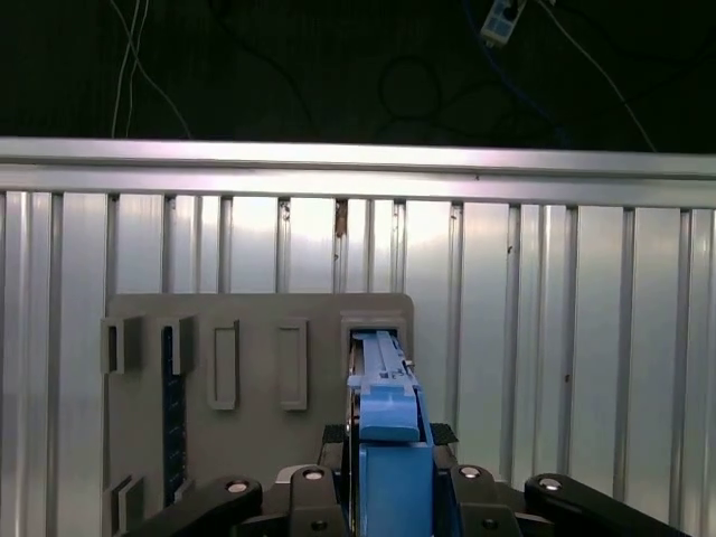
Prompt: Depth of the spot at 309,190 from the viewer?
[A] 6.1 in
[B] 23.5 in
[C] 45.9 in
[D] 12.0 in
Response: D

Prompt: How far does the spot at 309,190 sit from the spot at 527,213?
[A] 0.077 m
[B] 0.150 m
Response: B

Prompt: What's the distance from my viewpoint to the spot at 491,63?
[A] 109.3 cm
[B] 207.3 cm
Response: A

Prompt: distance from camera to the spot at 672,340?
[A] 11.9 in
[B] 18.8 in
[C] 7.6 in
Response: A

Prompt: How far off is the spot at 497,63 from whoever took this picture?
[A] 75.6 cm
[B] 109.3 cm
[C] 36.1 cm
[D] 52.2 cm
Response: B

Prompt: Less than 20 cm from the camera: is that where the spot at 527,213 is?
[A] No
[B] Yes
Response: A

